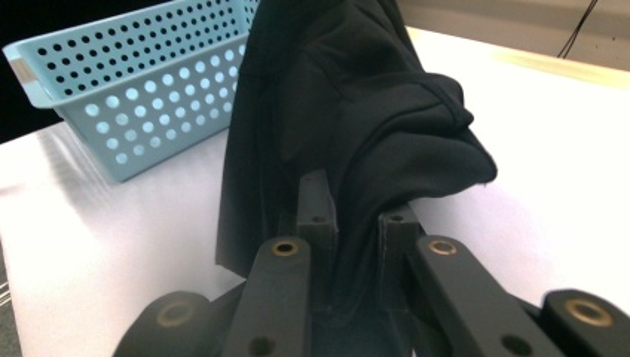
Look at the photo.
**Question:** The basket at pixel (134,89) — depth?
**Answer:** About 24.6 cm from the camera.

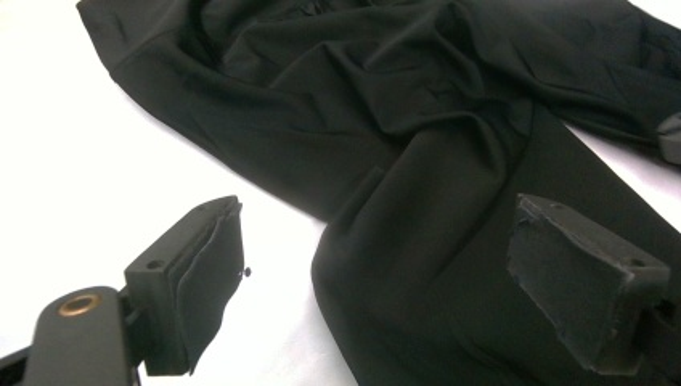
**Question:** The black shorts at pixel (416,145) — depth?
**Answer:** About 19.6 cm from the camera.

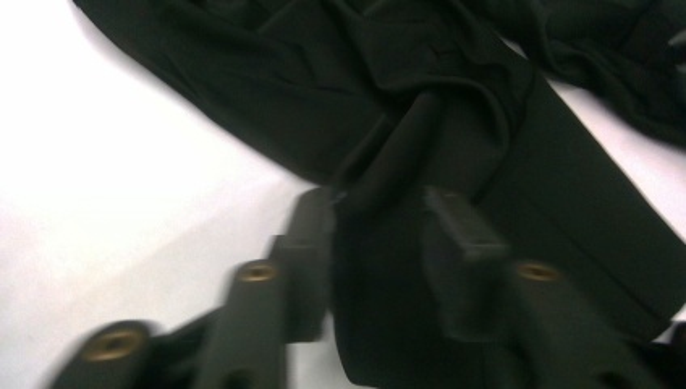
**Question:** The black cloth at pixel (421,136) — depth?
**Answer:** About 17.4 cm from the camera.

